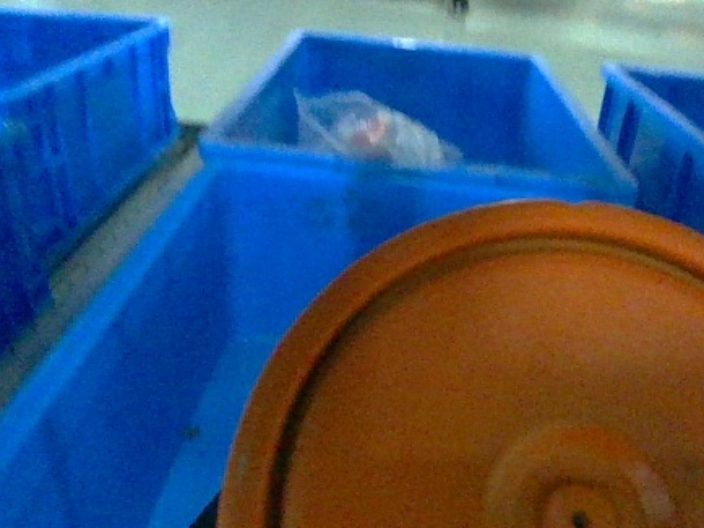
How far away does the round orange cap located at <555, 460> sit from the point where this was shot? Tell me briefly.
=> The round orange cap located at <555, 460> appears at a camera distance of 0.09 m.
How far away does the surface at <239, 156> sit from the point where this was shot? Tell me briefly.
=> The surface at <239, 156> appears at a camera distance of 0.49 m.
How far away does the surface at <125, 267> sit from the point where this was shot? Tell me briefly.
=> The surface at <125, 267> appears at a camera distance of 0.35 m.
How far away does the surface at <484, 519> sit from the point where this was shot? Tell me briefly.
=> The surface at <484, 519> appears at a camera distance of 0.09 m.
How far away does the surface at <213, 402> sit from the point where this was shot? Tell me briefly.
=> The surface at <213, 402> appears at a camera distance of 0.48 m.
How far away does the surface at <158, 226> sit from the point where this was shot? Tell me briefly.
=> The surface at <158, 226> appears at a camera distance of 0.40 m.
